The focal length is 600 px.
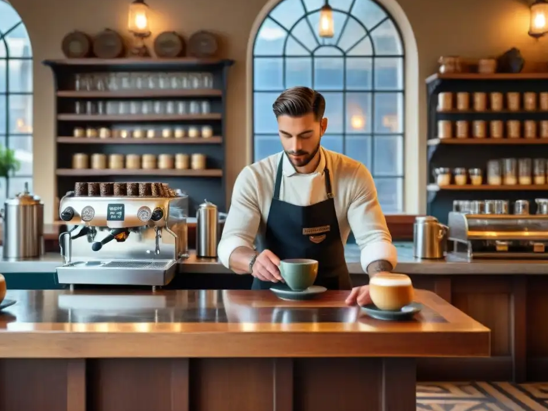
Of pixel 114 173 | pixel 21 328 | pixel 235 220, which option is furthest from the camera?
pixel 114 173

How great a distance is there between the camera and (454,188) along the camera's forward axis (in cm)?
511

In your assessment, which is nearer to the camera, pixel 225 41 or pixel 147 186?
pixel 147 186

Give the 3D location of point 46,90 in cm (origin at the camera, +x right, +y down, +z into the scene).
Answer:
(-211, -107, 556)

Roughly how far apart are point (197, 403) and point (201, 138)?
3.80m

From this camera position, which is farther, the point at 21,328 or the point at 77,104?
the point at 77,104

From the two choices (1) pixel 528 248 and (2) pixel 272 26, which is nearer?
(1) pixel 528 248

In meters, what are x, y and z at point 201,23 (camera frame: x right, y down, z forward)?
(-0.67, -1.68, 5.53)

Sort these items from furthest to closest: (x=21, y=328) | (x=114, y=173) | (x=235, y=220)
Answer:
1. (x=114, y=173)
2. (x=235, y=220)
3. (x=21, y=328)

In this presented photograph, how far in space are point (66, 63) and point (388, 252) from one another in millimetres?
4054

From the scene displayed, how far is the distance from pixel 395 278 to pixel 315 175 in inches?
34.3

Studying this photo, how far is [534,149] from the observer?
5.47m

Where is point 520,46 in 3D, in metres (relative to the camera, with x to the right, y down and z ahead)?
(2.28, -1.48, 5.52)

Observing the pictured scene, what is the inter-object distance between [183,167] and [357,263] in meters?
2.58

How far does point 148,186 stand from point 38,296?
2.62ft

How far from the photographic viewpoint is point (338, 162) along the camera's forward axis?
8.08ft

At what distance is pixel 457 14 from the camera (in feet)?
18.1

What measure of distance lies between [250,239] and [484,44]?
161 inches

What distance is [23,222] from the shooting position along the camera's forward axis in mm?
3079

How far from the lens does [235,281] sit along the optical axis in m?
3.07

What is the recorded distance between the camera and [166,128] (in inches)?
215

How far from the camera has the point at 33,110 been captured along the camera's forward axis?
220 inches

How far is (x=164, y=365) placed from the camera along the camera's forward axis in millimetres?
1625
